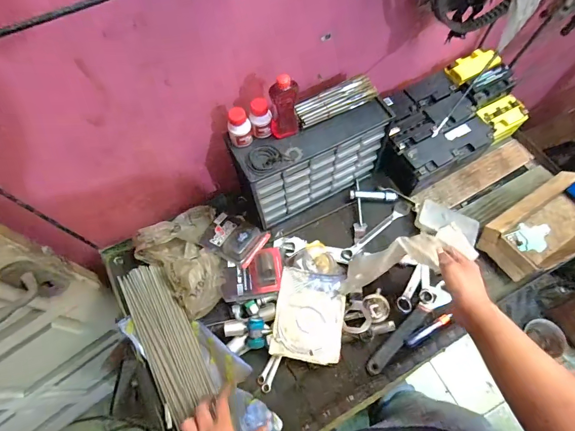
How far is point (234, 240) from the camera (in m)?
0.729
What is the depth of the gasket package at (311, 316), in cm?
65.4
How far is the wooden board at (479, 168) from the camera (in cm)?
82.2
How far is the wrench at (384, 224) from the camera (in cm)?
76.4
